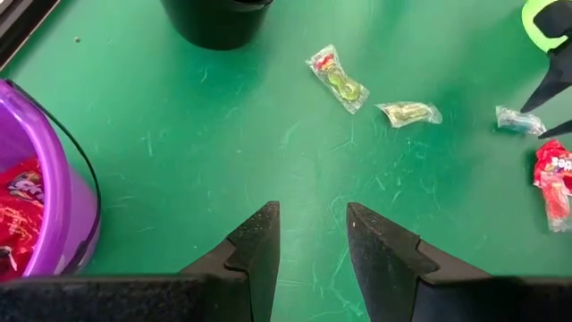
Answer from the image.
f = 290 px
Suppose you stand behind the camera facing the same way. Which shoulder, left or right, is the red candy pack at (21, 178) closer to?
Left
Pushing the red candy pack at (21, 178) over toward the black cup at (217, 23): right or left, camera view?
Right
